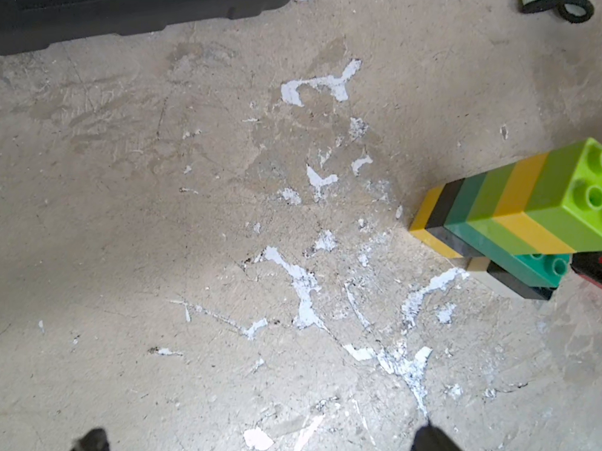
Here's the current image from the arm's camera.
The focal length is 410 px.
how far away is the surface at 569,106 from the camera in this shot 32.1 centimetres or so.
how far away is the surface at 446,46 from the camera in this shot 29.8 centimetres or so.
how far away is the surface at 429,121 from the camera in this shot 28.9 centimetres or so.
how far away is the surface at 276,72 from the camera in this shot 26.3 centimetres or so.
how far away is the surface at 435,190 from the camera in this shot 27.1 centimetres or so.
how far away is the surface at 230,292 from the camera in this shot 24.2 centimetres or so.
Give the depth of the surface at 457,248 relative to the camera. Close to 25.4 centimetres.
